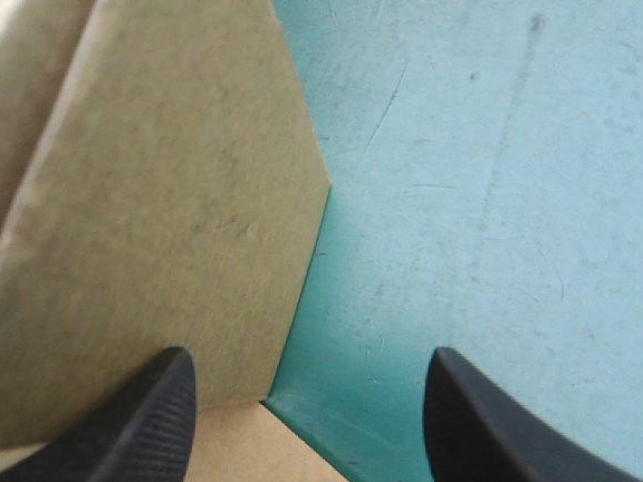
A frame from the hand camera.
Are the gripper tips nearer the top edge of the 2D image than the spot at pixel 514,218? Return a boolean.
False
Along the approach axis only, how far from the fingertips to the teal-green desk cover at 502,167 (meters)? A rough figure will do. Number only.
0.14
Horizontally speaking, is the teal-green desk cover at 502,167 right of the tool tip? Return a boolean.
True
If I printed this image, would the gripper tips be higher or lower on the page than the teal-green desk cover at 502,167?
Lower
